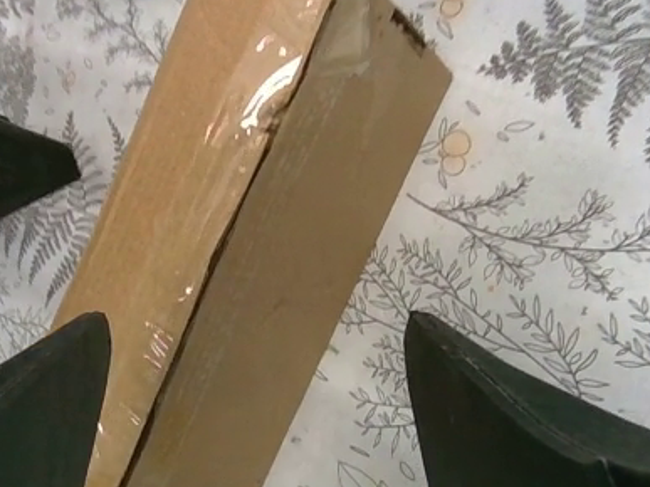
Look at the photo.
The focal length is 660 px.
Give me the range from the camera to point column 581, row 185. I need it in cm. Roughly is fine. The camera depth at point column 581, row 185 is 22 centimetres.
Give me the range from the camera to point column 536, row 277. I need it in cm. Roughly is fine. The camera depth at point column 536, row 277 is 23 centimetres.
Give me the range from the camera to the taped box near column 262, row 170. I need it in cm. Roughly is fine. The camera depth at the taped box near column 262, row 170 is 17 centimetres.
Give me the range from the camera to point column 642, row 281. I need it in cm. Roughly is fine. The camera depth at point column 642, row 281 is 21 centimetres.
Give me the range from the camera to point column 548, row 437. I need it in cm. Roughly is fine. The camera depth at point column 548, row 437 is 8 centimetres.
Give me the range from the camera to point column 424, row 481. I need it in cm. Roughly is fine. The camera depth at point column 424, row 481 is 23 centimetres.
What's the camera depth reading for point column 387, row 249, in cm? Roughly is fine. The range from the camera to point column 387, row 249 is 25 centimetres.
